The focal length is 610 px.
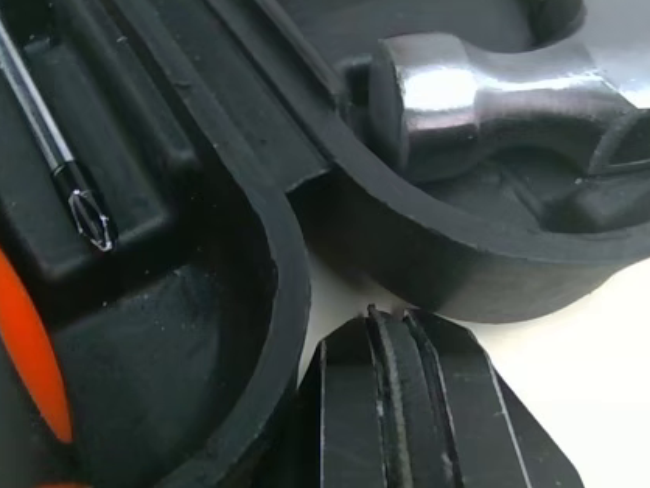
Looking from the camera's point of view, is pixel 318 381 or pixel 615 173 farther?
pixel 615 173

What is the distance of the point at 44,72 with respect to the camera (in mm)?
109

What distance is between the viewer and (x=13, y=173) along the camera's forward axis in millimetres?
97

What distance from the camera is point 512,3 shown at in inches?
4.45

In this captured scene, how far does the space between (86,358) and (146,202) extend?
2.6 centimetres

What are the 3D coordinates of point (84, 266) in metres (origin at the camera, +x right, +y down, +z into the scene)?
(-0.036, 0.003, 0.093)

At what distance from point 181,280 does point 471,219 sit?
0.049 metres

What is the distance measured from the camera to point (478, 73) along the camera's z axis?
0.090 metres

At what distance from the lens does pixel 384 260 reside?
3.72 inches

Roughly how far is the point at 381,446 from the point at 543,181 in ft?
0.191

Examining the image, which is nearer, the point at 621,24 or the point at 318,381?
the point at 318,381

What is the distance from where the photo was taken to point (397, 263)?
0.305ft

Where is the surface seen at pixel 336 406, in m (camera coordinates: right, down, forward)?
(0.001, 0.018, 0.066)

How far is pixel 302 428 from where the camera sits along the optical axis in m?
0.066

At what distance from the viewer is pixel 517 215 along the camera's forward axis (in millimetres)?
98

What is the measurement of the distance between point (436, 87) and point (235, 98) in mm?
30

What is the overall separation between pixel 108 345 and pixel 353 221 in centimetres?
4.3

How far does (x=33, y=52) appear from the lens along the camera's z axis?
113mm

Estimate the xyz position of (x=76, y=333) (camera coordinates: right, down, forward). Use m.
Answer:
(-0.039, 0.014, 0.098)

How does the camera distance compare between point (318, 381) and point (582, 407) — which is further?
point (582, 407)

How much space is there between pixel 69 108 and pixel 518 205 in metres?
0.076
